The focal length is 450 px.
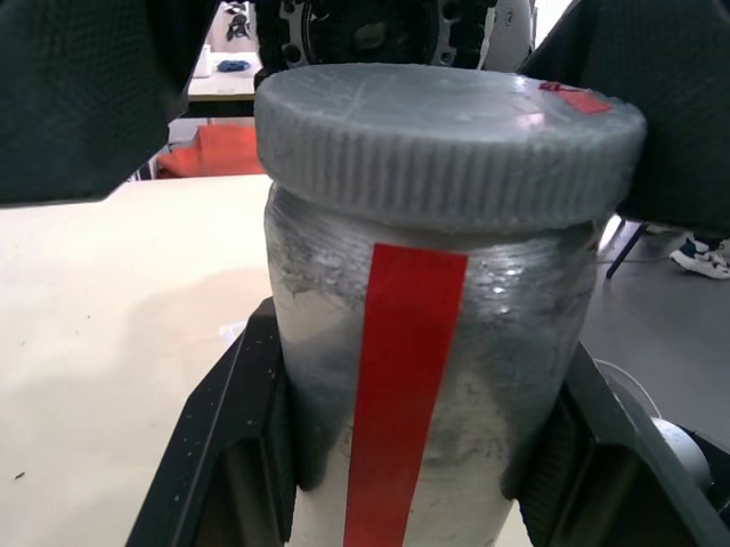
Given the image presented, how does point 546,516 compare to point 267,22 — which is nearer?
point 546,516

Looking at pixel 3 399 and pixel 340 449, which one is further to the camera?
pixel 3 399

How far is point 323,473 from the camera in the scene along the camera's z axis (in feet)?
0.222

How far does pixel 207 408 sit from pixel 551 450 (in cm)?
4.9

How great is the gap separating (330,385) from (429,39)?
8.4 centimetres

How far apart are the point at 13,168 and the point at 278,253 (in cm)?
3.0

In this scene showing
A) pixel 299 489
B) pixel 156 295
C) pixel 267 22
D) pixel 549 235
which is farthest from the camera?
pixel 156 295

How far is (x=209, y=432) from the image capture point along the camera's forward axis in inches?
2.26

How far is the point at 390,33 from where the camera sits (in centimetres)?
10.1

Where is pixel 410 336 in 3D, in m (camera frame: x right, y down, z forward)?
(0.005, 0.008, 0.054)

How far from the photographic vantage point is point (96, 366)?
28.3 cm

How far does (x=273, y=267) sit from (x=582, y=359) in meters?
0.049

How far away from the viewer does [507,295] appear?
0.175 ft

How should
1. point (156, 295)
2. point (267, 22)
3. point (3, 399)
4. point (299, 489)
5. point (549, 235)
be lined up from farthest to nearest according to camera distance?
point (156, 295) → point (3, 399) → point (267, 22) → point (299, 489) → point (549, 235)

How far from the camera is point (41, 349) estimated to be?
11.71 inches

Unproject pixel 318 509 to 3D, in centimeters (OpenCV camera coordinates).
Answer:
(-0.8, 3.8, 7.3)

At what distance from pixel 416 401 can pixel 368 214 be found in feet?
0.080

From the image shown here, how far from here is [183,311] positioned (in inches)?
13.07

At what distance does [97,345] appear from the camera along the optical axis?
0.300 meters

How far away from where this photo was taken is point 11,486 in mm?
213

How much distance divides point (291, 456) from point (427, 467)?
0.85 inches

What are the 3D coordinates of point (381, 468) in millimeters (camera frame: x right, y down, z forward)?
(2, 27, 62)

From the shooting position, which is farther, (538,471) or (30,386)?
(30,386)
